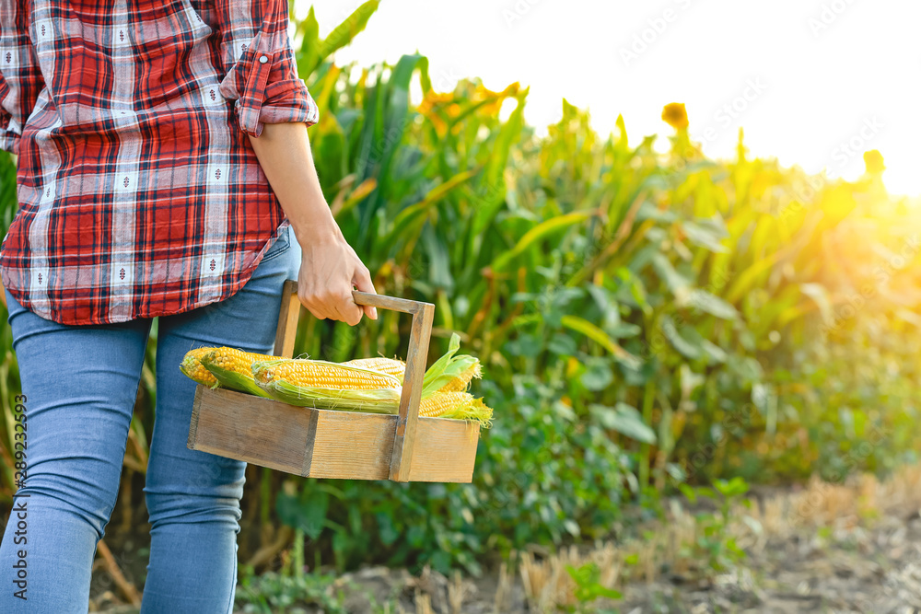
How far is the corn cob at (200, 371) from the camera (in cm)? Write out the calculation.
Edges: (210, 347), (210, 387)
Actual span ~ 4.9 cm
Span in the image = 387 - 347 = 40 px
Focal length ~ 3260 px
Depth = focal length * actual span / span in the image = 3260 * 4.9 / 40 = 399.4 cm
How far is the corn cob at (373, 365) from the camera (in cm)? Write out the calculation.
Edges: (344, 362), (402, 381)
Actual span ~ 7.6 cm
Span in the image = sqrt((402 - 344)**2 + (381 - 362)**2) = 61 px
Depth = focal length * actual span / span in the image = 3260 * 7.6 / 61 = 406.2 cm
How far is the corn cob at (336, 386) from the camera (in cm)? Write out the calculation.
Edges: (254, 376), (401, 394)
Actual span ~ 17.8 cm
Span in the image = sqrt((401 - 254)**2 + (394 - 376)**2) = 148 px
Depth = focal length * actual span / span in the image = 3260 * 17.8 / 148 = 392.1 cm
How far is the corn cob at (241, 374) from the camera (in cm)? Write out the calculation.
Edges: (201, 357), (271, 397)
Actual span ~ 9.6 cm
Span in the image = sqrt((271 - 201)**2 + (397 - 357)**2) = 81 px
Depth = focal length * actual span / span in the image = 3260 * 9.6 / 81 = 386.4 cm
